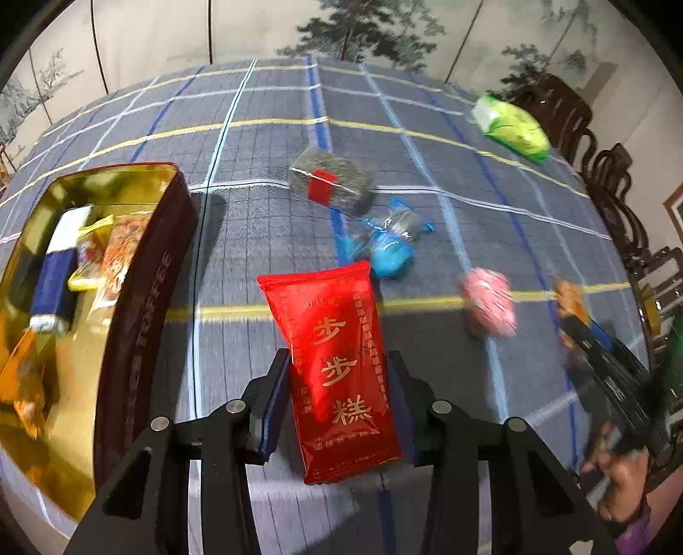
[request] distance from point (498, 246) to the red snack packet @ (342, 367) (cm)? Round it. Reply in plain English.
[reply] I get 20 cm.
[request] How far back from the lens is the red label @ (331, 182) (cm)? Round it. Reply in plain English.
[reply] 18 cm or so.
[request] Distance between the pink wrapped snack @ (489, 301) and point (425, 428) please
Give it in cm. Round it. Reply in plain English.
[reply] roughly 13 cm
[request] I'd like the distance from the camera to the gold-lined brown tin @ (141, 299). Give it in cm. Round it. Reply in plain English.
[reply] I'd say 11 cm.
[request] Estimate depth: the red snack packet @ (342, 367). Give it in cm. Round it. Reply in plain English.
[reply] 11 cm.
[request] What's the range from the camera to the green tissue pack @ (510, 126) (cm)? Round it. Reply in plain English.
[reply] The green tissue pack @ (510, 126) sits about 29 cm away.
